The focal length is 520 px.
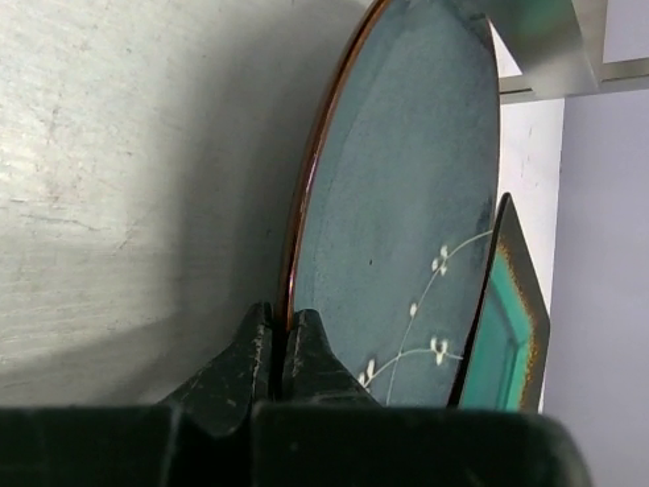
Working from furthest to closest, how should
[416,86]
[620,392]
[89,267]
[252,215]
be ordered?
[620,392], [416,86], [252,215], [89,267]

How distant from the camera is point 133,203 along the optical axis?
0.130 meters

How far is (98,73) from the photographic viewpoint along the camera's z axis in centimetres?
12.0

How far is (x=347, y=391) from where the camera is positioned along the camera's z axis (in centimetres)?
8.4

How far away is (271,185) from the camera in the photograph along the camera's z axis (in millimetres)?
176

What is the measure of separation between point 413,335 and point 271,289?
0.105 metres

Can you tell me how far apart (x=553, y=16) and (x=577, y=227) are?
523 mm

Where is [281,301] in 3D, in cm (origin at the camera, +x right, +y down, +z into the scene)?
(-1.0, 1.4, 12.5)

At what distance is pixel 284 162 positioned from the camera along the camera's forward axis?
18.1 cm

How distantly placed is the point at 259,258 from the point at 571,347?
1.997ft

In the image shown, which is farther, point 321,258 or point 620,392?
point 620,392

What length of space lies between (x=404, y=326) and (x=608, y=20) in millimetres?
591

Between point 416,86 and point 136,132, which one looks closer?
point 136,132

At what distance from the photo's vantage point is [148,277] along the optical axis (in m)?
0.134

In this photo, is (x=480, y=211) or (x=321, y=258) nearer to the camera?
(x=321, y=258)

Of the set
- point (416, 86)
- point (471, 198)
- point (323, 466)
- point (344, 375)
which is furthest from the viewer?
point (471, 198)

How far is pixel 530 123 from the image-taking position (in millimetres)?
491

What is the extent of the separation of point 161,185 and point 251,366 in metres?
0.064

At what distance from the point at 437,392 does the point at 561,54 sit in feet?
0.571

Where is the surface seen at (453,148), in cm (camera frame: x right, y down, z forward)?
(6.1, -4.5, 25.2)

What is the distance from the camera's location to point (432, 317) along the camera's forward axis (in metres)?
0.271

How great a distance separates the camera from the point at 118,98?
12.5cm

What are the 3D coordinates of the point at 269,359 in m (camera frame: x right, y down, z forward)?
(-0.011, 0.023, 0.100)
